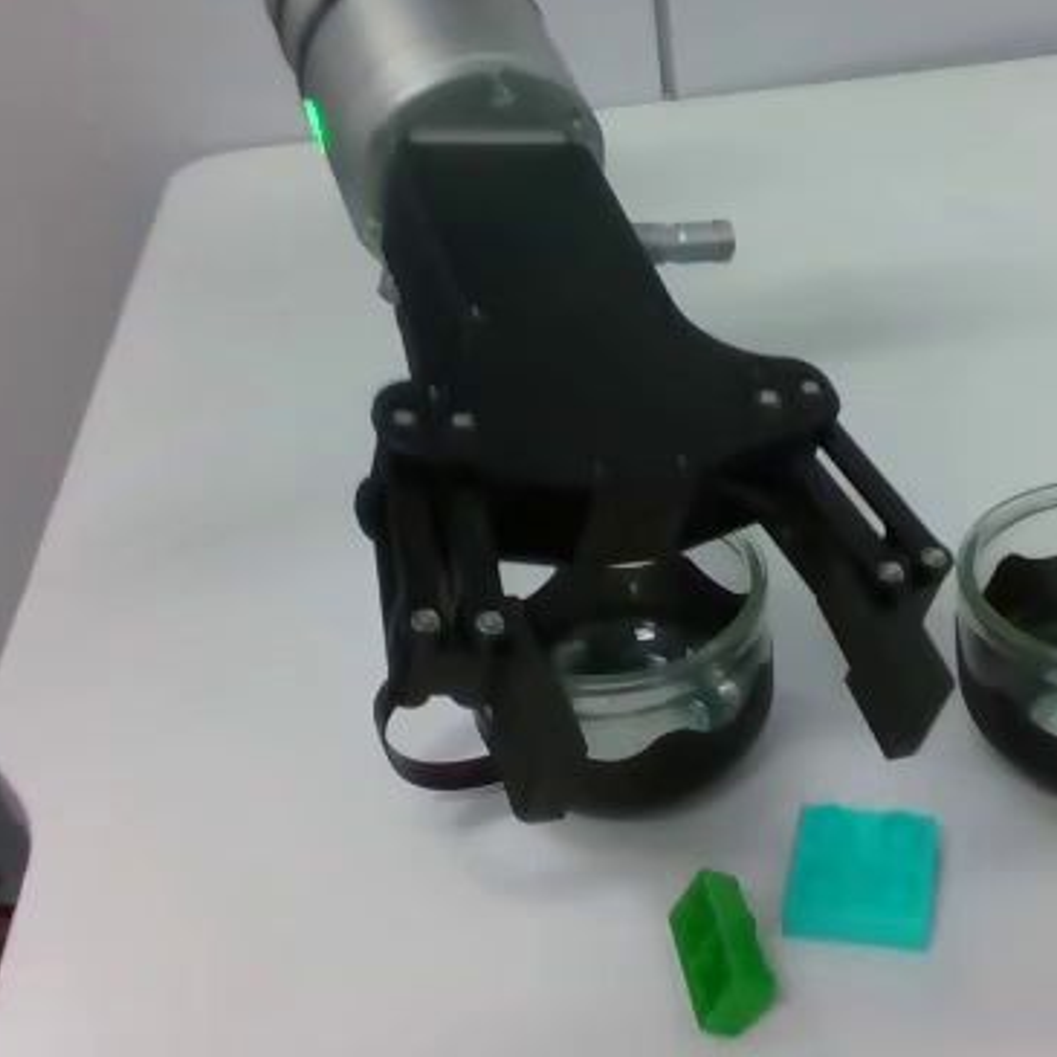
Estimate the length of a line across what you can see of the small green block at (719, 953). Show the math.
Real size ≈ 1.7 cm
Edges: (682, 966), (756, 941)
Size in pixels = √((756 − 682)² + (966 − 941)²) = 78 px
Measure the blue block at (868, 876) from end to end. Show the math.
Real size ≈ 3.1 cm
Edges: (792, 868), (933, 884)
Size in pixels = √((933 − 792)² + (884 − 868)²) = 142 px
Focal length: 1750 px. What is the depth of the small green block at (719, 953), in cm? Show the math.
Depth = focal length × real size ÷ size in pixels = 1750 × 1.7 ÷ 78 = 38.1 cm
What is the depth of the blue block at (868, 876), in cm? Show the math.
Depth = focal length × real size ÷ size in pixels = 1750 × 3.1 ÷ 142 = 38.2 cm
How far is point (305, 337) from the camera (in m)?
0.642
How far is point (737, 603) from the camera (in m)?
0.442
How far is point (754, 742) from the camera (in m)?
0.428
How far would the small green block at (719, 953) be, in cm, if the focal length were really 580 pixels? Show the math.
Depth = focal length × real size ÷ size in pixels = 580 × 1.7 ÷ 78 = 12.6 cm
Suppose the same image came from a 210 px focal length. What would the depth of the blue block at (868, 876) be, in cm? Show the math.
Depth = focal length × real size ÷ size in pixels = 210 × 3.1 ÷ 142 = 4.6 cm
